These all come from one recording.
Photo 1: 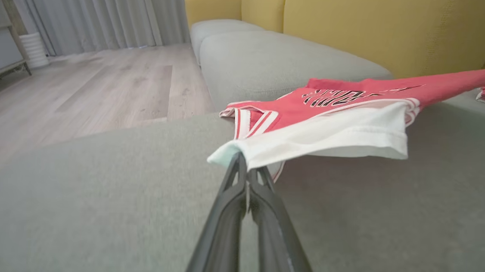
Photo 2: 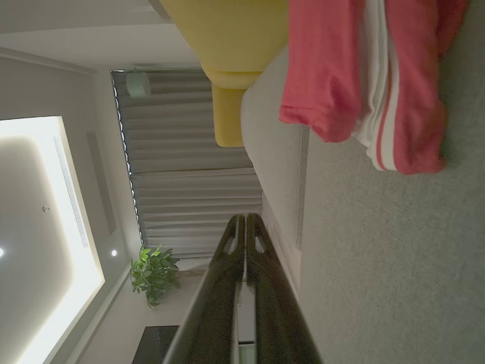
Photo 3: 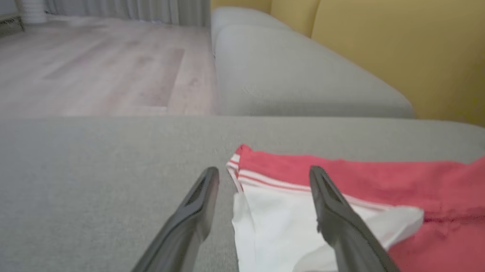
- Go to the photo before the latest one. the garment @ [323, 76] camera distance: 0.18 m
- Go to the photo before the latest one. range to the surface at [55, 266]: 2.68 m
